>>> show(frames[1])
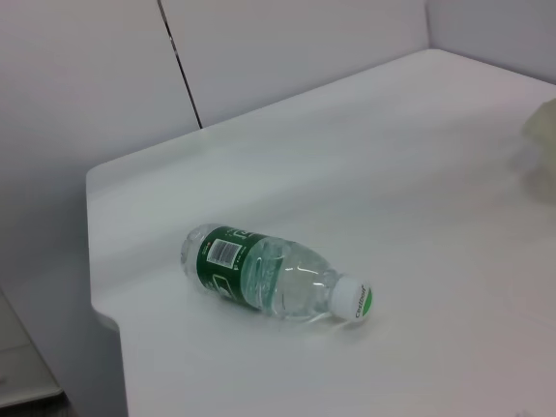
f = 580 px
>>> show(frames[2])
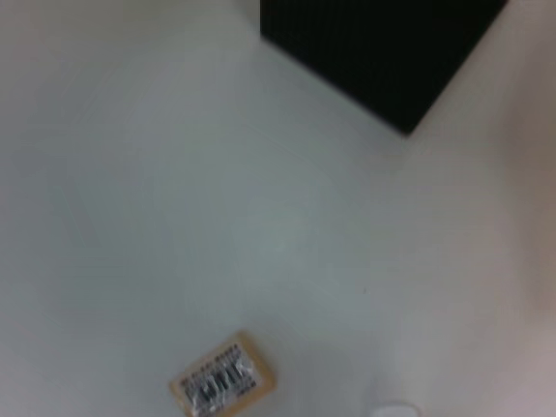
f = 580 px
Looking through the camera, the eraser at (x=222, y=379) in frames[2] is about 0.204 m away.
